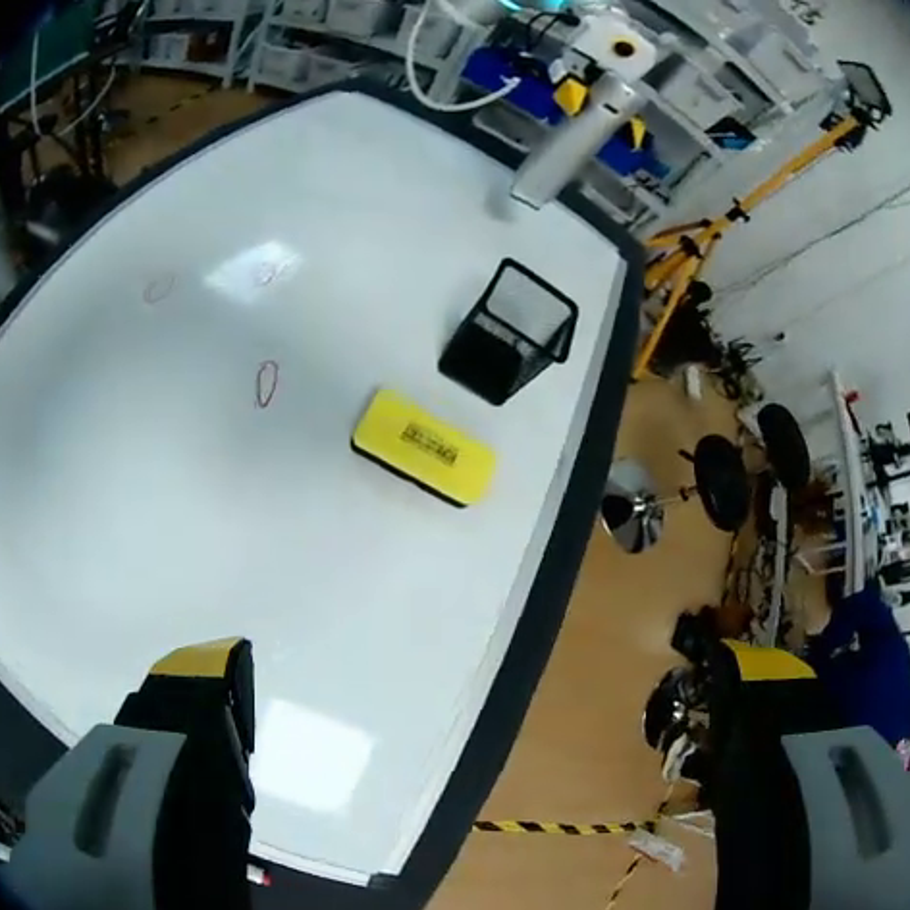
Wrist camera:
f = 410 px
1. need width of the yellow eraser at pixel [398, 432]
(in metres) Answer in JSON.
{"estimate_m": 0.054}
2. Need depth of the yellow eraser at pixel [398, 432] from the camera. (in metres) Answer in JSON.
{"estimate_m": 0.298}
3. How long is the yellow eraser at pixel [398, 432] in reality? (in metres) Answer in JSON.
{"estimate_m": 0.110}
